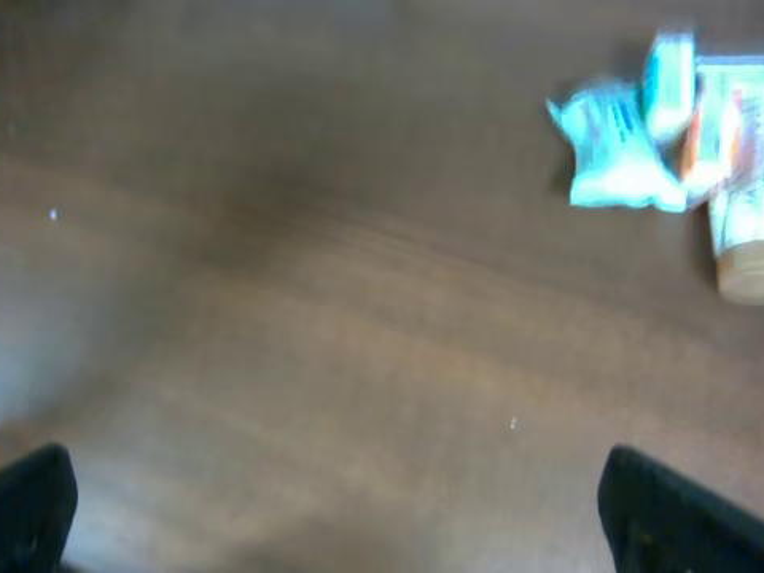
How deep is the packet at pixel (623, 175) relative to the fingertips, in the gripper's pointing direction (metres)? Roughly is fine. 0.31 m.
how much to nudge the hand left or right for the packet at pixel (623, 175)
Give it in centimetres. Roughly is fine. 21 cm right.
